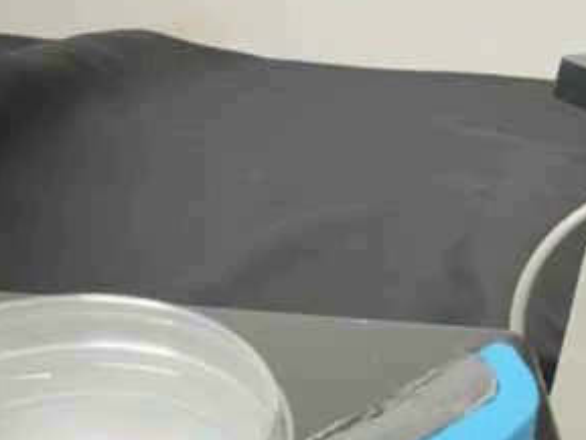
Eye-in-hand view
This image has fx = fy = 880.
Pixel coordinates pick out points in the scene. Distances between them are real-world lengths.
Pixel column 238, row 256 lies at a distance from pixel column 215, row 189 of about 10.5 centimetres.
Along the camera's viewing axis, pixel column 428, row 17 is 92.8 centimetres out.
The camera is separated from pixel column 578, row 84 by 25.9 centimetres.
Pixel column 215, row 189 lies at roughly 65.7 centimetres from the camera.
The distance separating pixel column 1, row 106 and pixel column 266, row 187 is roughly 23.6 centimetres.
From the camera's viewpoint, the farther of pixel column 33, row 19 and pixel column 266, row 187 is pixel column 33, row 19.
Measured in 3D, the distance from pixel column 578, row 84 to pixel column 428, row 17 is 69.3 centimetres.
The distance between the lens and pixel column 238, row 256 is 56.4 centimetres.
